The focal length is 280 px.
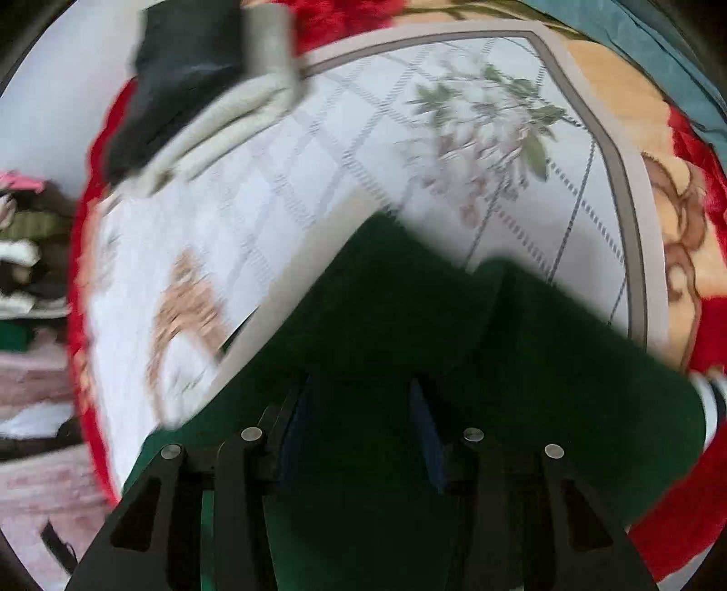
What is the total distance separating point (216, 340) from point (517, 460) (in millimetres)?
246

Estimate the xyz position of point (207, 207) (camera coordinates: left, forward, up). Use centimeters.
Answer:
(15.6, 23.3, 10.2)

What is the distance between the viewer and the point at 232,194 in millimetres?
224

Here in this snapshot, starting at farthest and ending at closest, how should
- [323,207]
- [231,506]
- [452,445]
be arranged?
[323,207] → [452,445] → [231,506]

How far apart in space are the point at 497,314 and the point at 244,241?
20.1 centimetres

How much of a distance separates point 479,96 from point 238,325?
266 mm

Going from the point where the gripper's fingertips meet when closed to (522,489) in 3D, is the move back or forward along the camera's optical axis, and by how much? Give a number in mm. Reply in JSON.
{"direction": "back", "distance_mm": 71}

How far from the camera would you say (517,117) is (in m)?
0.14

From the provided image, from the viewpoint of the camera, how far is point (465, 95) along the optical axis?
0.493ft

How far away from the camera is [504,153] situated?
144mm

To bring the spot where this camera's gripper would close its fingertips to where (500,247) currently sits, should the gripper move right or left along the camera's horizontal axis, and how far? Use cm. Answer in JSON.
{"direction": "right", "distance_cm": 8.0}

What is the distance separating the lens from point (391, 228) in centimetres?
16.8

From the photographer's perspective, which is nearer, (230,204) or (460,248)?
(460,248)

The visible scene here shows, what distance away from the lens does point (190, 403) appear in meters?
0.25

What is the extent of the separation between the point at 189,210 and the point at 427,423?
297 millimetres

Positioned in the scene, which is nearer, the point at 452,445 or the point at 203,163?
the point at 452,445

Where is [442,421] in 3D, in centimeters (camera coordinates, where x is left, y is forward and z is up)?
(-2.7, 8.6, -3.8)

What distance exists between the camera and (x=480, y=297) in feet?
0.47

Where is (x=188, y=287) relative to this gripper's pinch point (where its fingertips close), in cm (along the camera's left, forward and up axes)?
(18.1, 11.5, 5.8)

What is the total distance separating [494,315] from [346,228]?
0.361 feet

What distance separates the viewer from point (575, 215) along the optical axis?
13.0 cm

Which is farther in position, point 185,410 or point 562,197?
point 185,410

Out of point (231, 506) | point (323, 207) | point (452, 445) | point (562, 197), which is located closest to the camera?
point (231, 506)

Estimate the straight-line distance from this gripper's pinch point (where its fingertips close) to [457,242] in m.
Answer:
0.10

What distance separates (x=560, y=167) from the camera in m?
0.13

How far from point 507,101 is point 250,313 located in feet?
0.85

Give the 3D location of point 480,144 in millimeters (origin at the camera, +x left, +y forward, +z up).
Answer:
(-78, 150, 109)
